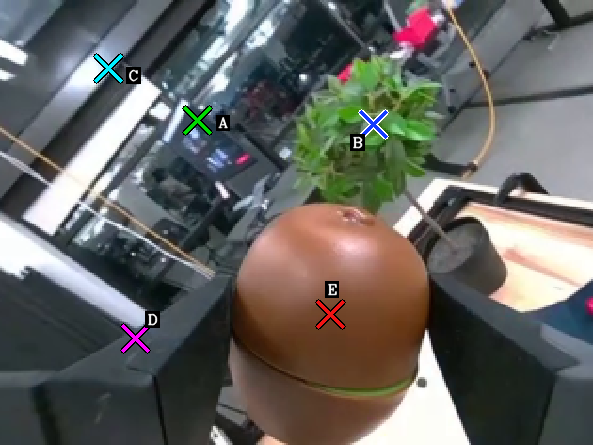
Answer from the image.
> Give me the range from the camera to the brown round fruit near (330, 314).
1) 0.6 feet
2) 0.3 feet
2) 0.3 feet
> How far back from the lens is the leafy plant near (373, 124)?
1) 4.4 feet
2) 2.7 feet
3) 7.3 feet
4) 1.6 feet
4) 1.6 feet
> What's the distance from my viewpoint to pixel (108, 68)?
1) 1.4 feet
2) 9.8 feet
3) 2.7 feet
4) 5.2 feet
2) 9.8 feet
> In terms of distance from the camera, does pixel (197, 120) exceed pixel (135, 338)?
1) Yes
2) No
1) Yes
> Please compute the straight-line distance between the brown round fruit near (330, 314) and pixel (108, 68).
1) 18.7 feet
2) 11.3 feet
2) 11.3 feet
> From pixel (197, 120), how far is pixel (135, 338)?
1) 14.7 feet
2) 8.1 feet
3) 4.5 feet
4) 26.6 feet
3) 4.5 feet
